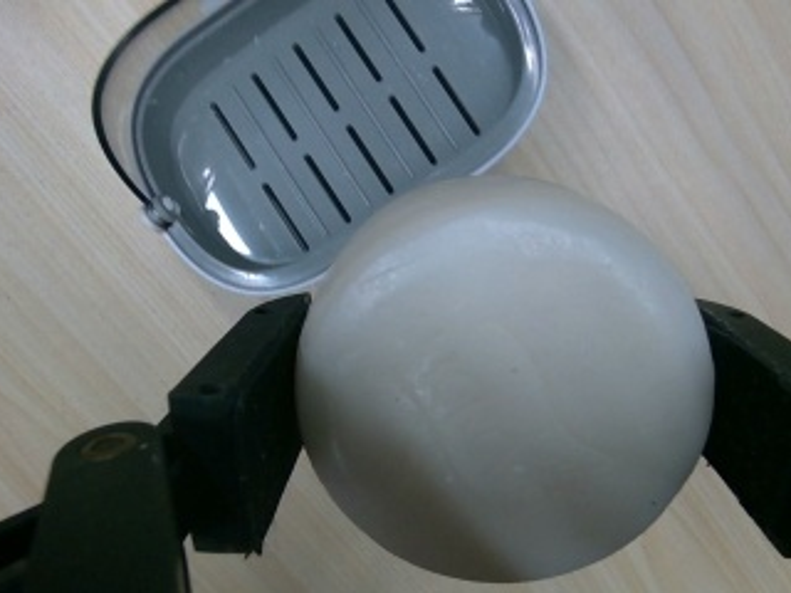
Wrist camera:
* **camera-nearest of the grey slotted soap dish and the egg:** The egg
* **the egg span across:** 2.4 inches
